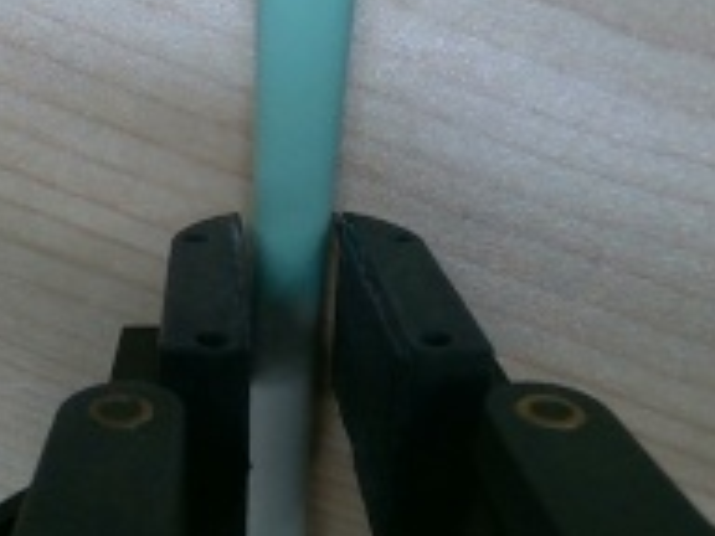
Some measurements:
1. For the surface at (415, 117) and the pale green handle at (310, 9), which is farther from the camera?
The surface at (415, 117)
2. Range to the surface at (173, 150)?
~11 centimeters
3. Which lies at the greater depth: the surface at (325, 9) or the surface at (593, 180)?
The surface at (593, 180)
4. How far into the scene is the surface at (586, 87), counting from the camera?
~11 centimeters
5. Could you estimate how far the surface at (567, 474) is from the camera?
~7 centimeters
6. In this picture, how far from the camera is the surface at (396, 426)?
~8 centimeters
